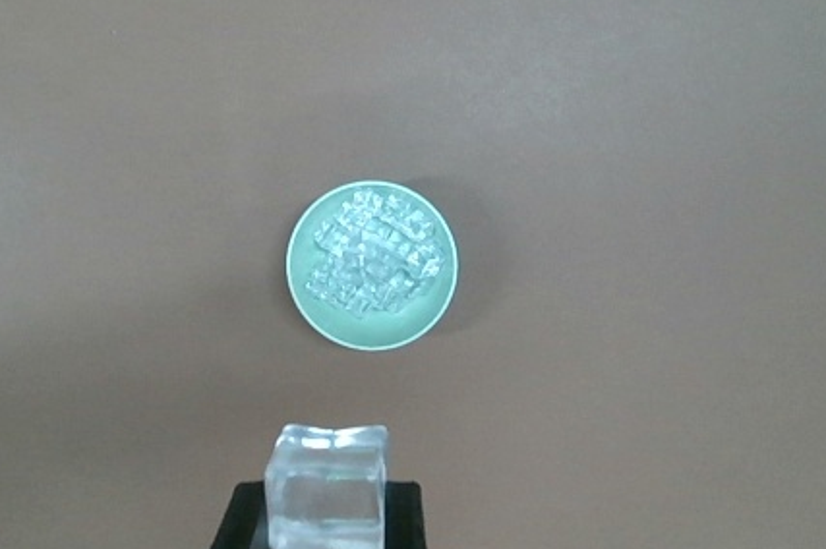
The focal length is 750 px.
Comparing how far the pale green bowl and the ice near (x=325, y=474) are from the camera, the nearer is the ice.
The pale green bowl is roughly 13.5cm across.
